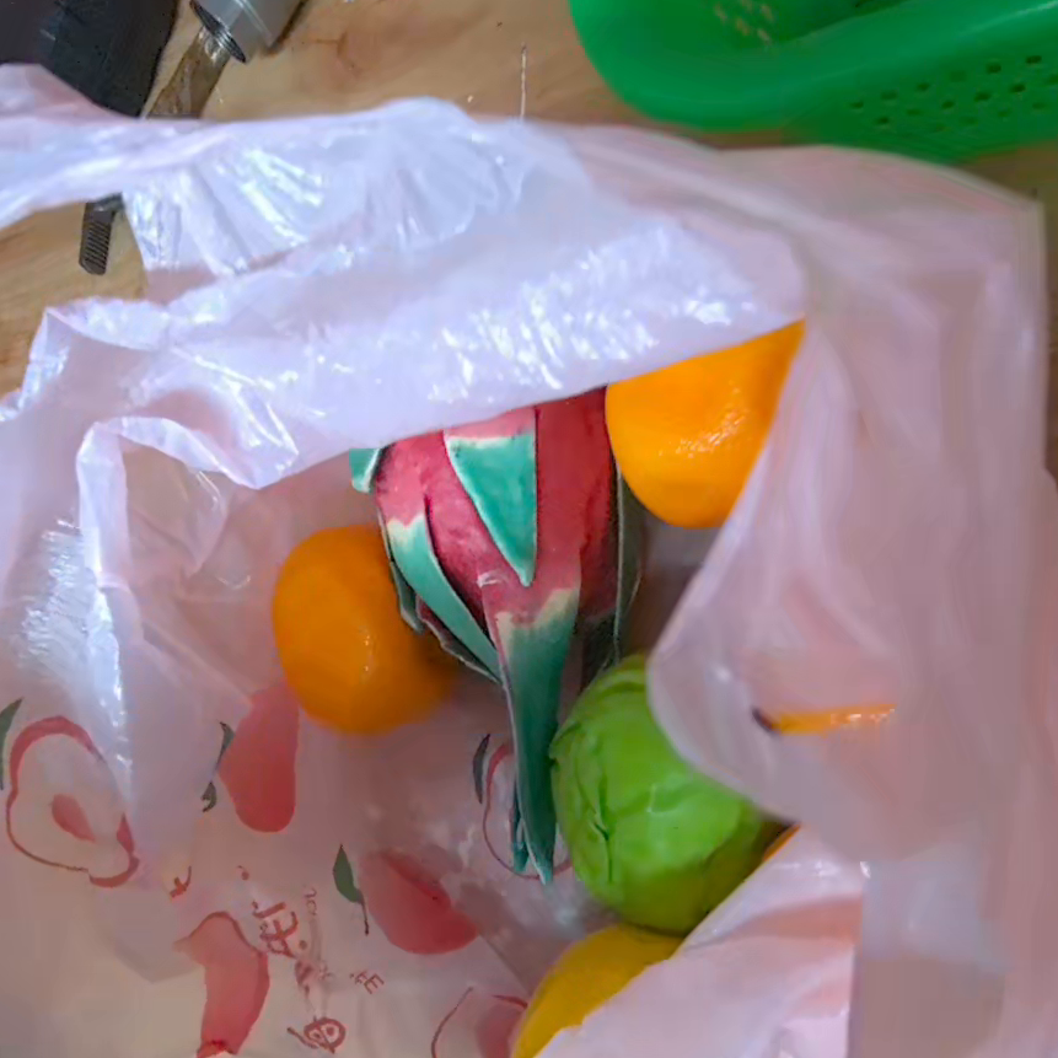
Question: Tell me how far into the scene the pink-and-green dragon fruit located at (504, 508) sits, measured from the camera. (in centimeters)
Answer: Its depth is about 23.5 cm.

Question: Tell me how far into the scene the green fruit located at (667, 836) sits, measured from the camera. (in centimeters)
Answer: Its depth is about 21.3 cm.

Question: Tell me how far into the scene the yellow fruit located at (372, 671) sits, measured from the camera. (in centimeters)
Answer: Its depth is about 28.3 cm.

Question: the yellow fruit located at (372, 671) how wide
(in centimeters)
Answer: About 4.7 cm.

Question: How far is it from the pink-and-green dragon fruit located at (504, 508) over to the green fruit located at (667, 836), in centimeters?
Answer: Straight line: 9.5 cm.

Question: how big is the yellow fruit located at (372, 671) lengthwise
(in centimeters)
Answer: Maybe 7.0 cm.

